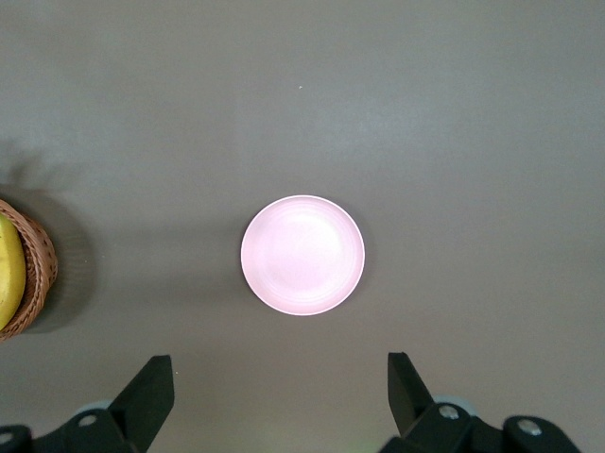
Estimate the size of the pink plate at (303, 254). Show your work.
Physical span ≈ 19.7 cm
Opposite edges: (241, 255), (364, 255)
Span in the image = 364 − 241 = 123 px
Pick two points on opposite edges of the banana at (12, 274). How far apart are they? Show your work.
Physical span ≈ 14.5 cm
Opposite edges: (12, 224), (12, 316)
Span in the image = 316 − 224 = 92 px
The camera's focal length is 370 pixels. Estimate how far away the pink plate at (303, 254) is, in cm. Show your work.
Depth = focal length × physical span ÷ span in the image = 370 × 19.7 ÷ 123 = 59.3 cm
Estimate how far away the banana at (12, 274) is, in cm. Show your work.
Depth = focal length × physical span ÷ span in the image = 370 × 14.5 ÷ 92 = 58.3 cm
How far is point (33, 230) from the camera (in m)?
0.539
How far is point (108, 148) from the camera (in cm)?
58.5
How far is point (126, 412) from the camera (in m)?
0.113
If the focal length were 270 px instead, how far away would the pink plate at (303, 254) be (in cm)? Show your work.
Depth = focal length × physical span ÷ span in the image = 270 × 19.7 ÷ 123 = 43.2 cm
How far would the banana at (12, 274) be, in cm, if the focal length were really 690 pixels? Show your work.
Depth = focal length × physical span ÷ span in the image = 690 × 14.5 ÷ 92 = 108.8 cm
